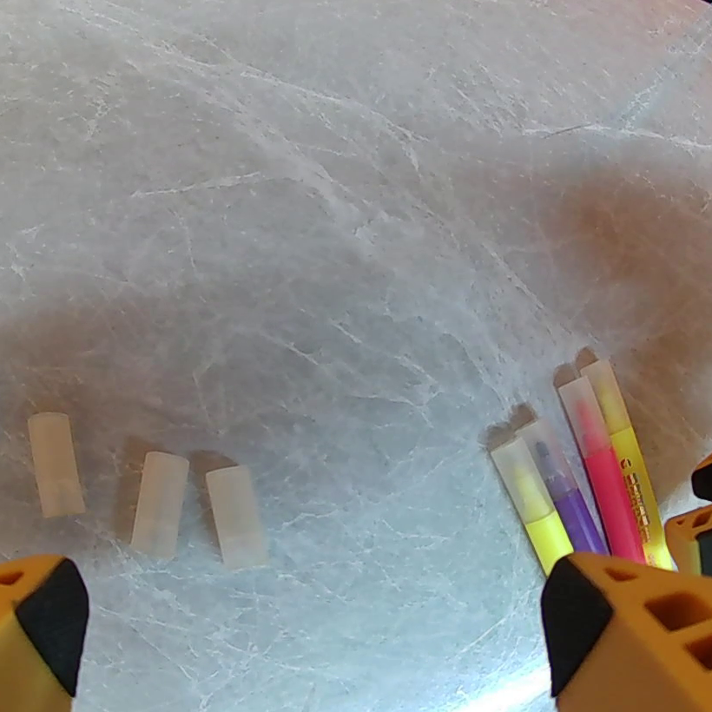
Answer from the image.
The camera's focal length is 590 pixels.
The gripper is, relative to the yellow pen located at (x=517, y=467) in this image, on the left.
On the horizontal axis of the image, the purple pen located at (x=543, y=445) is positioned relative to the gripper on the right.
